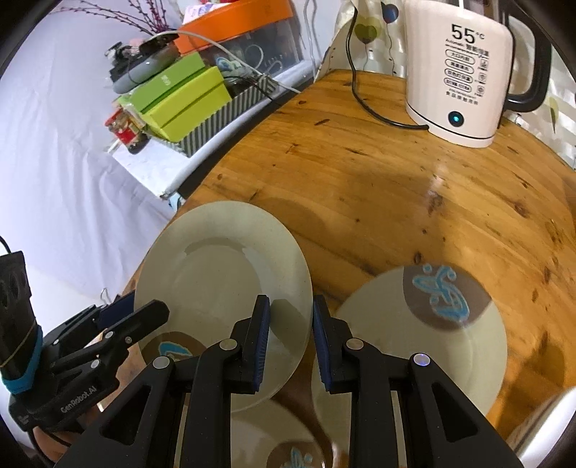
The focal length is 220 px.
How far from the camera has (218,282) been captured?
147 mm

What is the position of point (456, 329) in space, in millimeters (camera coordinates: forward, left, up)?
(116, -121, -61)

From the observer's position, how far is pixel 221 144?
357mm

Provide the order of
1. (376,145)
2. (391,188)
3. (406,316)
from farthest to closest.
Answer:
(376,145) → (391,188) → (406,316)

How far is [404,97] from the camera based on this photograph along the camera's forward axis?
260mm

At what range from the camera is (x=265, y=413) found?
128 millimetres

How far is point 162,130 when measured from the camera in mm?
304

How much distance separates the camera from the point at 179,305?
0.491ft

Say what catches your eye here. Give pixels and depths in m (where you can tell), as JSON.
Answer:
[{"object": "white electric kettle", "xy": [464, 72]}, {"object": "plain beige plate", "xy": [223, 284], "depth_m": 0.145}]

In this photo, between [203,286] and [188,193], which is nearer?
[203,286]

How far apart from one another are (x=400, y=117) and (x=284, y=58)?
35.4 centimetres

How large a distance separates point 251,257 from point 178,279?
66mm

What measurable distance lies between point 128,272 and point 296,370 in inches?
47.81

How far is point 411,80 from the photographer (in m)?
0.190

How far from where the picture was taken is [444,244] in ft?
0.509

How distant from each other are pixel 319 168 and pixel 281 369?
0.650ft

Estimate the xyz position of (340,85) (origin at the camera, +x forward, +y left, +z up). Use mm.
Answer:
(315, -94, 286)

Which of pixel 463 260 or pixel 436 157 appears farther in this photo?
pixel 436 157
